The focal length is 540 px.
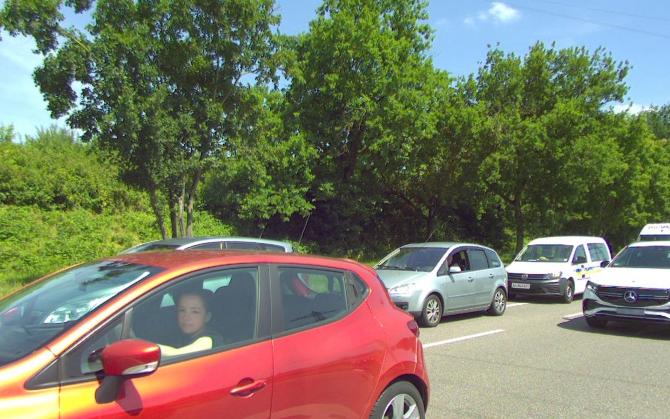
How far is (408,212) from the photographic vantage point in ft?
138

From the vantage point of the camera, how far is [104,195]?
22231mm

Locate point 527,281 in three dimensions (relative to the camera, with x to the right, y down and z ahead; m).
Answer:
(5.12, 1.90, 15.14)

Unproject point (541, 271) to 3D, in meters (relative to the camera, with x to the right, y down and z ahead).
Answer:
(5.46, 1.63, 15.06)

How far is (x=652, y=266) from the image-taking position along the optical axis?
10.4m

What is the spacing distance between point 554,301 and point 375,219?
64.7ft

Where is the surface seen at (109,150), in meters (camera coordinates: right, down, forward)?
(-5.16, -1.32, 11.85)

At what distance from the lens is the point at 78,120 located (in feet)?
36.9

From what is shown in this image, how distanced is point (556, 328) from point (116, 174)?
955cm

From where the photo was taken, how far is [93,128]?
11307 mm

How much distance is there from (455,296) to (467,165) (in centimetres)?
1475

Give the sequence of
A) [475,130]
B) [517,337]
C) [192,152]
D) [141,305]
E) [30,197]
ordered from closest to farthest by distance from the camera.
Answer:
[141,305]
[517,337]
[192,152]
[30,197]
[475,130]

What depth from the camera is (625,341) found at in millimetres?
8909

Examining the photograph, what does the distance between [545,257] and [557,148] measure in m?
8.93

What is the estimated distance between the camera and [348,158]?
2883 cm

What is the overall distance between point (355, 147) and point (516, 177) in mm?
8350

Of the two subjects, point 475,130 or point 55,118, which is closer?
point 55,118

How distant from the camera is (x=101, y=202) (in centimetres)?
2214

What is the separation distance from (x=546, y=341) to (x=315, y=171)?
2098 centimetres

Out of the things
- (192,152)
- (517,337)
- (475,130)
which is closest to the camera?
(517,337)

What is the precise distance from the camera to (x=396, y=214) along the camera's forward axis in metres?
35.1

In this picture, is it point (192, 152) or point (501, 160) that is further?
point (501, 160)

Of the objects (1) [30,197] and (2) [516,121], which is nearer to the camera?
(1) [30,197]
